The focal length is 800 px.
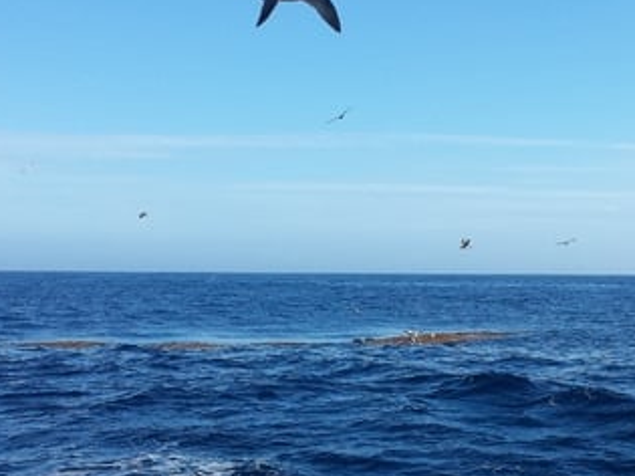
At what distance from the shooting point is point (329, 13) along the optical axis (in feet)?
37.5

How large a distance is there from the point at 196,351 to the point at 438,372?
16207 mm

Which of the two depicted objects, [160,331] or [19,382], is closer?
[19,382]

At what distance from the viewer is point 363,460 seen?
20.2m

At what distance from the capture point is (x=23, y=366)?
39.7m

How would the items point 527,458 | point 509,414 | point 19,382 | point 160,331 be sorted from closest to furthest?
1. point 527,458
2. point 509,414
3. point 19,382
4. point 160,331

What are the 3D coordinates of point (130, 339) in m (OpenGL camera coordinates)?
(-12.00, -6.62, -53.78)

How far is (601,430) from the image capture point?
2244cm

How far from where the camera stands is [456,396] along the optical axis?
2905 centimetres

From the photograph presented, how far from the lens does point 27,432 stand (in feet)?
80.3

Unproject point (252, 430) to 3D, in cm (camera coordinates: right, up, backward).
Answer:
(-190, -577, -2435)

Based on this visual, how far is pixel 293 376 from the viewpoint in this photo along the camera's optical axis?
35.8 m

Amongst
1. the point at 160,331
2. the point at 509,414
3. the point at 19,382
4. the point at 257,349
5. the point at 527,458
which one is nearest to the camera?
the point at 527,458

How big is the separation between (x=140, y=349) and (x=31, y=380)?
38.1 ft

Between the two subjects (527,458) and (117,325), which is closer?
(527,458)

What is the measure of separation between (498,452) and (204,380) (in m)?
17.1

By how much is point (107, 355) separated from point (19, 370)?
6.13 meters

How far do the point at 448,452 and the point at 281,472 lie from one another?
451 centimetres

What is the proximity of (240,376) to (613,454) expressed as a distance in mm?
19685

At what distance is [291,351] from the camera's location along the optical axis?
46.2 m

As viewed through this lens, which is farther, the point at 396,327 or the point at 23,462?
the point at 396,327

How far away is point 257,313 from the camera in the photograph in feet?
267

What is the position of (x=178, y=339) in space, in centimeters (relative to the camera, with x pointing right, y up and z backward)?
(-901, -670, -5408)
